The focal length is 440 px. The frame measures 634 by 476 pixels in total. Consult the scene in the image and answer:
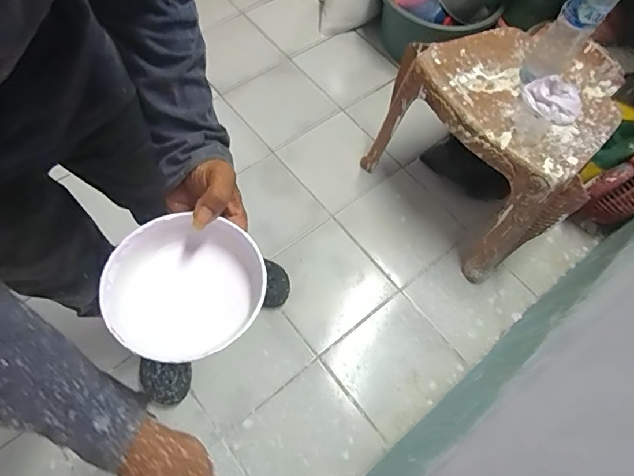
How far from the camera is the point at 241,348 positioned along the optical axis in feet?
3.857

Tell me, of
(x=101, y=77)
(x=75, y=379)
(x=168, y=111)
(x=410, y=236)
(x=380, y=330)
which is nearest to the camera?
(x=75, y=379)

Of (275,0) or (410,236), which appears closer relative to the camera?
(410,236)

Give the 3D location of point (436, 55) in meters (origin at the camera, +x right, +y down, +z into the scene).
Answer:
(0.292, -0.445, 1.086)

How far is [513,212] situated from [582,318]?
667 millimetres

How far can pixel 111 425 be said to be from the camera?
36.0 cm

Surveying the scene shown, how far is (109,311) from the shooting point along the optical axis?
1.223 feet

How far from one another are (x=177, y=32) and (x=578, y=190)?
34.57 inches

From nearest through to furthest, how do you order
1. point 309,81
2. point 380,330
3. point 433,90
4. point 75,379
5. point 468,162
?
point 75,379, point 433,90, point 380,330, point 468,162, point 309,81

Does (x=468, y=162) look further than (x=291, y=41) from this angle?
No

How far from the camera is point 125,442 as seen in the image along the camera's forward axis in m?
0.358

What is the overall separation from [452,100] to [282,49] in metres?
0.907

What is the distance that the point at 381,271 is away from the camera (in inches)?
51.31

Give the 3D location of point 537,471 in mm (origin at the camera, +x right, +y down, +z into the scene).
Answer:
(570, 601, 1148)

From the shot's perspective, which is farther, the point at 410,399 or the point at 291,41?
the point at 291,41

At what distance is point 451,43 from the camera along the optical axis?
43.98 inches

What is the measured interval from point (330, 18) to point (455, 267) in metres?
1.060

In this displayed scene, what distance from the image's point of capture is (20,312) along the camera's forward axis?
1.234 ft

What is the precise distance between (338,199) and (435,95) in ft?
1.525

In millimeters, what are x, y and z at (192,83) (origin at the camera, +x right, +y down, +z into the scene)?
(-126, -156, 450)

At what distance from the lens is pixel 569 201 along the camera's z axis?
0.983 m

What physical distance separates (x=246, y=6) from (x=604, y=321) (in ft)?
5.664

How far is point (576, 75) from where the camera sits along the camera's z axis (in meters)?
1.149
